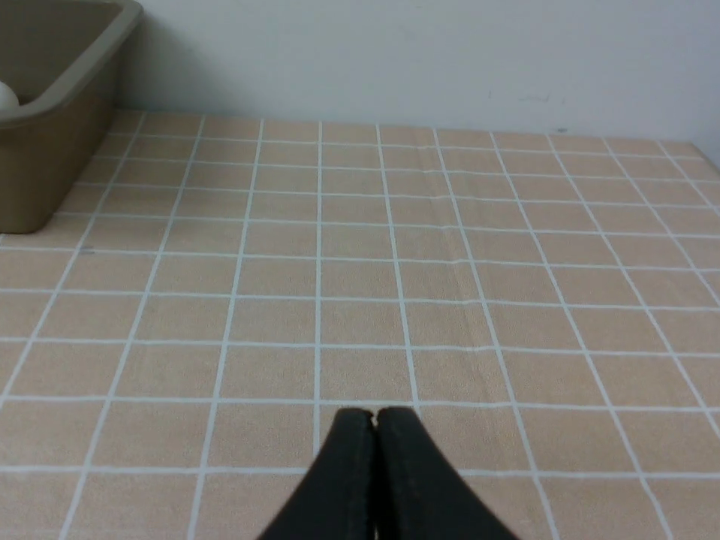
How far away does the surface at <719, 446> sit from the point where this was shot, in meters?

Looking through the camera, the surface at <719, 446> is about 0.316 m away.

Is the surface at <254, 313> or is the surface at <160, 195> the farther one from the camera?

Between the surface at <254, 313> and the surface at <160, 195>, the greater distance from the camera belongs to the surface at <160, 195>.

Quick one: the surface at <230, 514> nearer the lens than the surface at <46, 76>?

Yes

Estimate how far from the lens the surface at <667, 478> is. Use meters.

In camera coordinates, the surface at <667, 478> has a depth of 0.298 m.

